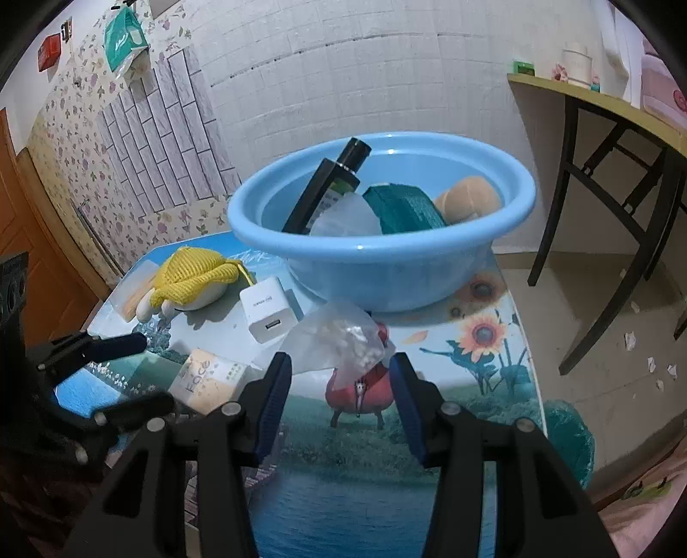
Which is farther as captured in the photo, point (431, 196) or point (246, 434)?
point (431, 196)

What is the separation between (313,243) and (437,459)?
103mm

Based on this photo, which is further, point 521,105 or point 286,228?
point 521,105

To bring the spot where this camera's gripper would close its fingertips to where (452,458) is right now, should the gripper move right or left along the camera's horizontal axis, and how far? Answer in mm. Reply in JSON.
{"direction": "right", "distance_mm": 29}

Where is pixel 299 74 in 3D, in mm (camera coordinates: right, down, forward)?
(-115, -598, 546)

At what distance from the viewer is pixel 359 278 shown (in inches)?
6.16

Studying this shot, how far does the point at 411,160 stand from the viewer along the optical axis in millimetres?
281

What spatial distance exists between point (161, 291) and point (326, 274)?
0.515 feet

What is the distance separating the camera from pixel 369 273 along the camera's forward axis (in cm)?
15.0

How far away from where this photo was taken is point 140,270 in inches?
12.13

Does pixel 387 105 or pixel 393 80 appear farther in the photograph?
pixel 387 105

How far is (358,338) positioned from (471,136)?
2.485 ft

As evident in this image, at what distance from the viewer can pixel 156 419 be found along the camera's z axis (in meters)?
0.064

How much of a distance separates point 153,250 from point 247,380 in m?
0.428

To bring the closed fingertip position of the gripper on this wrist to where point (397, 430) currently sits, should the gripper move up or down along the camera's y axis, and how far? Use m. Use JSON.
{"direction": "down", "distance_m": 0.048}

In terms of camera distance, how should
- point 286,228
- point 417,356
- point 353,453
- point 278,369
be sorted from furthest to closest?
point 286,228 → point 417,356 → point 353,453 → point 278,369

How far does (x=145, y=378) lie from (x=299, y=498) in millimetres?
190

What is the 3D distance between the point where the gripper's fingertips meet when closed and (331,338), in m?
0.021

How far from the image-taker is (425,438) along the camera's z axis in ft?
0.223

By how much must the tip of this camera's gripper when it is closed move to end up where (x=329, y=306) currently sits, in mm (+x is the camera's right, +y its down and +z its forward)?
(-8, -26, 31)

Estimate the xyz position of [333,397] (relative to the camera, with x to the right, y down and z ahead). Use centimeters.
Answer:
(-0.4, 7.1, 16.4)

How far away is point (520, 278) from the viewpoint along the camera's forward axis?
877 mm

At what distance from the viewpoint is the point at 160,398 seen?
111mm

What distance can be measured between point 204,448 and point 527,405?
0.175 m

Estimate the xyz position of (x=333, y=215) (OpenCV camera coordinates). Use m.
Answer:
(-0.005, -0.048, 0.167)

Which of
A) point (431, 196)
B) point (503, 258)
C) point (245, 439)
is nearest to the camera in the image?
point (245, 439)

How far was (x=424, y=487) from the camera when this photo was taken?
0.109 meters
